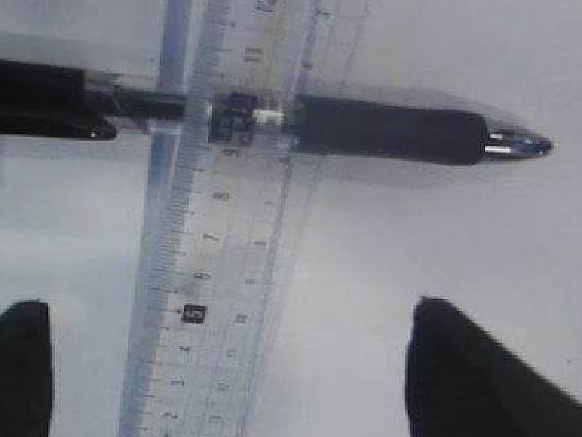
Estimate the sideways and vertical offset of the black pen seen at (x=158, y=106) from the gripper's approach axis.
left by 1.4 cm, then up by 3.2 cm
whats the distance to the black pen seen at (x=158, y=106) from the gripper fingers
about 4.9 cm
